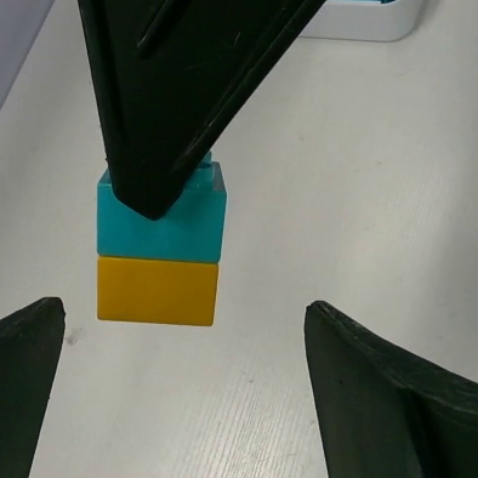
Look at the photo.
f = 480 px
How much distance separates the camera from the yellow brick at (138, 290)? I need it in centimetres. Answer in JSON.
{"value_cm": 12.4}
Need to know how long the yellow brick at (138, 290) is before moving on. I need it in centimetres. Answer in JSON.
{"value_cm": 3.0}
